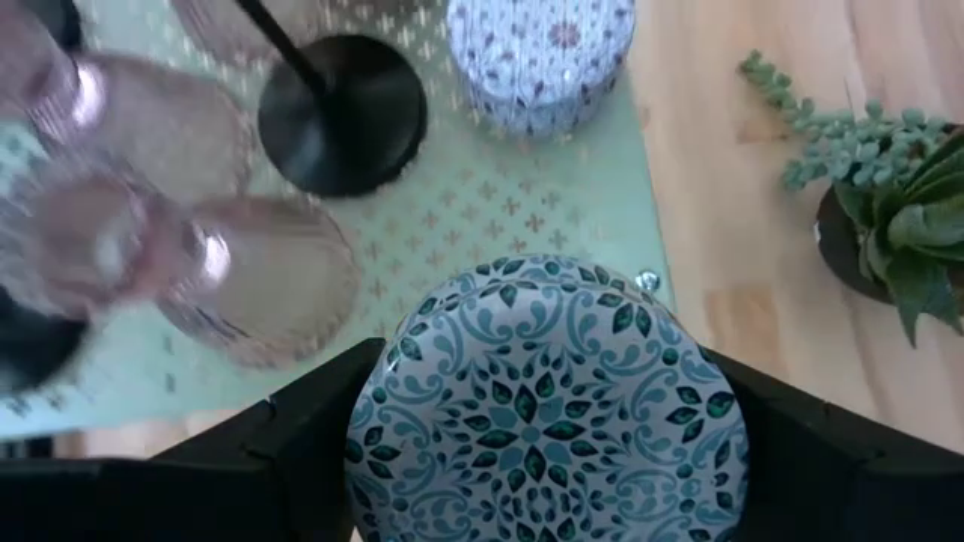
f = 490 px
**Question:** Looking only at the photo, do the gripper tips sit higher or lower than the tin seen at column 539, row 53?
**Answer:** Lower.

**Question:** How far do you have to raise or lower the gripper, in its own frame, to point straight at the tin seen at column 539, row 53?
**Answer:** Up by 6.9 centimetres.

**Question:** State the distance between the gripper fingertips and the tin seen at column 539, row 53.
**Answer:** 10.2 centimetres.

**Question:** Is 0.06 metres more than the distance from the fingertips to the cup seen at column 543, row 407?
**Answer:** Yes.

